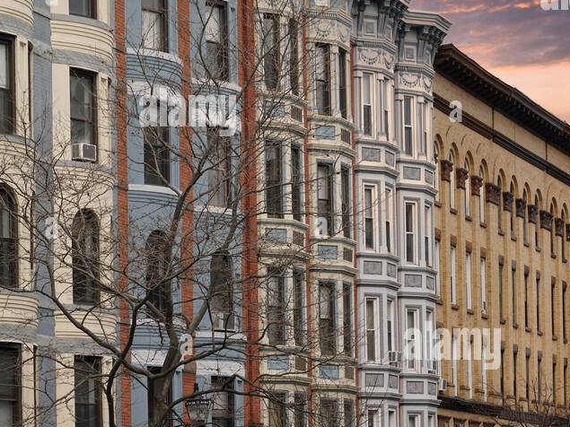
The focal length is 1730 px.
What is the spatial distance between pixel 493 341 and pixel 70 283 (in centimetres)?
4046

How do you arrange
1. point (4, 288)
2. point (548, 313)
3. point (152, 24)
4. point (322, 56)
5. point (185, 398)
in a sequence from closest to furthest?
point (185, 398) → point (4, 288) → point (152, 24) → point (322, 56) → point (548, 313)

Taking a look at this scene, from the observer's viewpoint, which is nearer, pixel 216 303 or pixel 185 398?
pixel 185 398

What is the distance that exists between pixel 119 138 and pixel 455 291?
29.7 m

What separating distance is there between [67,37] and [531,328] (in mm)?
41578

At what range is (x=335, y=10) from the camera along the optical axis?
56333 millimetres

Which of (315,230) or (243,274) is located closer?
(243,274)

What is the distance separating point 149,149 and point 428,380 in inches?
872

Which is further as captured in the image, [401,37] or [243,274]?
[401,37]

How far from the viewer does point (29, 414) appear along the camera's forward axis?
121ft

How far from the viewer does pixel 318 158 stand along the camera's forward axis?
5546 cm

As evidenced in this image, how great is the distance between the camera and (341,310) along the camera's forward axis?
182 feet

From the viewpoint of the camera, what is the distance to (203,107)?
146 ft

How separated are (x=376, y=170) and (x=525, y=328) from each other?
19628mm

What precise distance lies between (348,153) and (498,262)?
1874 cm

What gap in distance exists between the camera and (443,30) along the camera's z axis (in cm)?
6436

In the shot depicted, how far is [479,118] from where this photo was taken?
236 feet

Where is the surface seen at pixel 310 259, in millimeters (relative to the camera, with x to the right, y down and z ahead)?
(524, 966, 36391)

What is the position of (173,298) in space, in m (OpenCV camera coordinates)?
(-2.91, 2.22, 45.26)

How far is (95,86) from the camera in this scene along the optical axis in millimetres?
41107

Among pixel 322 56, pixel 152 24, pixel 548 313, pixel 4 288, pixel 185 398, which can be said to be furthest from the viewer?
pixel 548 313

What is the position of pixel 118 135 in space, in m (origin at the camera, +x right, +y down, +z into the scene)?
(-3.91, -1.83, 40.65)

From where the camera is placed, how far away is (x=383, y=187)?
6010cm
